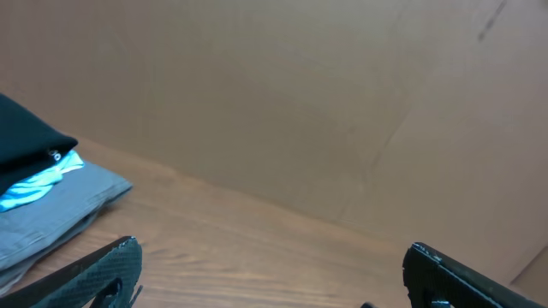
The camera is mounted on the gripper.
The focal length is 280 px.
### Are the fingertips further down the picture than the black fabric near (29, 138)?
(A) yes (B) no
A

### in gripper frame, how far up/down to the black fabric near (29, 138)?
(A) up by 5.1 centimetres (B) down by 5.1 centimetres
B

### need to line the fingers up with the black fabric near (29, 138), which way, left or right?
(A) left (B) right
A

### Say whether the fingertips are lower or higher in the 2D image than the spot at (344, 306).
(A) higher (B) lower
A

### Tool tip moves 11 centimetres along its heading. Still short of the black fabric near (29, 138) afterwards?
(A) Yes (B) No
A

